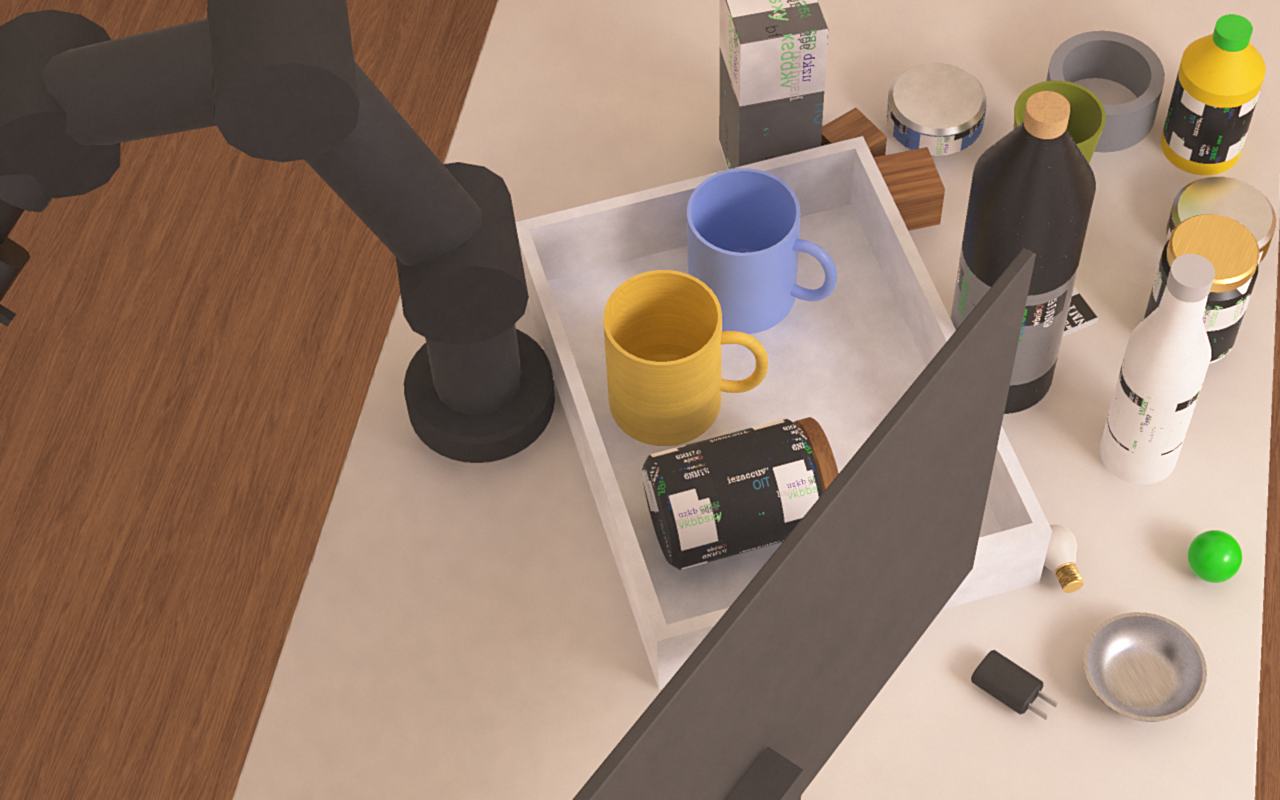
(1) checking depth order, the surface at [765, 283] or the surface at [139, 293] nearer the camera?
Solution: the surface at [765, 283]
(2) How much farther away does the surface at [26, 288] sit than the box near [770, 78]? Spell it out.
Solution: four feet
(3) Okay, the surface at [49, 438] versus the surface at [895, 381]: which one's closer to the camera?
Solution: the surface at [895, 381]
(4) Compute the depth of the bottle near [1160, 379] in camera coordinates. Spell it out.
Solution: five feet
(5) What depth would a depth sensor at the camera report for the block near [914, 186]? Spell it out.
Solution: six feet
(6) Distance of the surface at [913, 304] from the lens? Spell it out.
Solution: six feet
